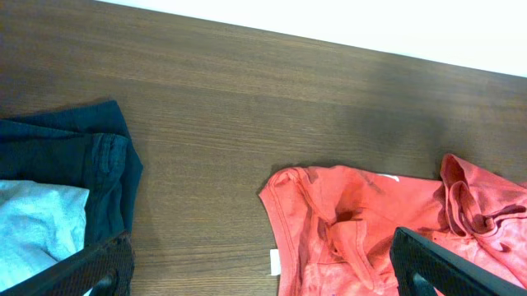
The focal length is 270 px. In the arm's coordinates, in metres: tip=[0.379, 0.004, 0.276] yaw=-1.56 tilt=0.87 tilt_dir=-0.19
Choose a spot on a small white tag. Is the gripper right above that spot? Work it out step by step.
Small white tag: pixel (275, 255)
Going straight down, the gripper lands at: (212, 253)
Gap right in the picture ≈ 0.086 m
Gap up in the picture ≈ -0.001 m
Picture right, in the arm's axes = (cos(yaw), sin(yaw)) = (cos(-1.56), sin(-1.56)) = (0.011, -1.000)
Picture up, in the arm's axes = (-sin(yaw), cos(yaw)) = (1.000, 0.011)
Move = gap right × picture right + gap up × picture up = 0.086 × (0.011, -1.000) + (-0.001) × (1.000, 0.011) = (0.000, -0.086) m
New position = tip + move = (0.379, 0.004) + (0.000, -0.086) = (0.379, -0.082) m
Length of the move = √(0.000² + (-0.086)²) = 0.086 m
Lined up (within 0.02 m)? 0.086 ≥ 0.02, so no
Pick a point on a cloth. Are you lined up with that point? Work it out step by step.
Cloth: pixel (339, 206)
Going straight down, the gripper lands at: (212, 253)
Gap right in the picture ≈ 0.183 m
Gap up in the picture ≈ 0.068 m
Picture right, in the arm's axes = (cos(yaw), sin(yaw)) = (cos(-1.56), sin(-1.56)) = (0.011, -1.000)
Picture up, in the arm's axes = (-sin(yaw), cos(yaw)) = (1.000, 0.011)
Move = gap right × picture right + gap up × picture up = 0.183 × (0.011, -1.000) + 0.068 × (1.000, 0.011) = (0.070, -0.182) m
New position = tip + move = (0.379, 0.004) + (0.070, -0.182) = (0.449, -0.178) m
Length of the move = √(0.070² + (-0.182)²) = 0.195 m
Lined up (within 0.02 m)? 0.195 ≥ 0.02, so no
